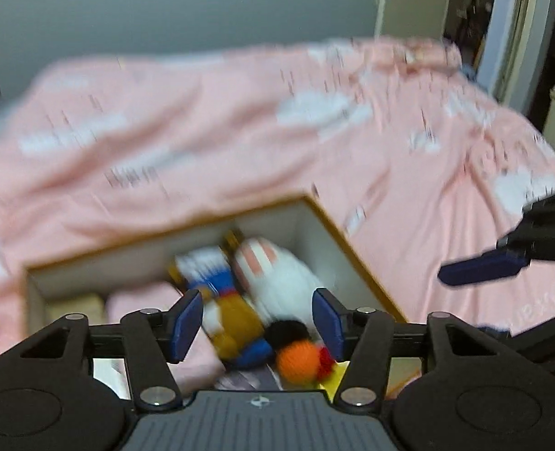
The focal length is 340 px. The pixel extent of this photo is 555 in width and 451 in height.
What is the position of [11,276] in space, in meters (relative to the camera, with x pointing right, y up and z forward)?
(-0.324, -0.066, 0.321)

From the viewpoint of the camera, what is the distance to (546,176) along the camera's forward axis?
0.43 meters

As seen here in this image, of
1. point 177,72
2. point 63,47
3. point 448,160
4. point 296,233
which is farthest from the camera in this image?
point 63,47

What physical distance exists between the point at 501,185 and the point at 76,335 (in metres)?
0.51

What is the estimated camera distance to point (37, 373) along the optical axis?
56 mm

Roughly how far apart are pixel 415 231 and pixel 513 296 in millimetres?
142

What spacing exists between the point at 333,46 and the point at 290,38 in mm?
831

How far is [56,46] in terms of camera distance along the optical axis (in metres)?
1.38

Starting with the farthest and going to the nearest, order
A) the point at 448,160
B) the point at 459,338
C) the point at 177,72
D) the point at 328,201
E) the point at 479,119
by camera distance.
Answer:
the point at 479,119 → the point at 177,72 → the point at 448,160 → the point at 328,201 → the point at 459,338

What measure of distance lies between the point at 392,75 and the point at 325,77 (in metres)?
0.30

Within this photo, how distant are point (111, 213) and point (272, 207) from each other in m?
0.23

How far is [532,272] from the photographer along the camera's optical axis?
0.934 feet

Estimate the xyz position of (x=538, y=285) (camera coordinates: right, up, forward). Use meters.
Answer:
(0.269, -0.063, 0.271)

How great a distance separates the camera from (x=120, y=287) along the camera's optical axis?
0.32 metres

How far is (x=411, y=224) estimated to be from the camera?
1.292ft

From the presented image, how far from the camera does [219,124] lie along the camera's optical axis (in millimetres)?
562

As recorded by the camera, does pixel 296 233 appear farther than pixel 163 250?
Yes

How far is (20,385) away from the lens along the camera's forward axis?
0.05 meters

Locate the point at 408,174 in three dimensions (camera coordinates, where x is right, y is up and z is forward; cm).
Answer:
(22.0, 8.4, 53.9)

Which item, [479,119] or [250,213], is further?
[479,119]

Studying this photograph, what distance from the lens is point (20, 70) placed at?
4.458 feet

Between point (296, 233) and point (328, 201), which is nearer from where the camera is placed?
point (296, 233)

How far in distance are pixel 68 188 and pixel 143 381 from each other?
0.49 metres
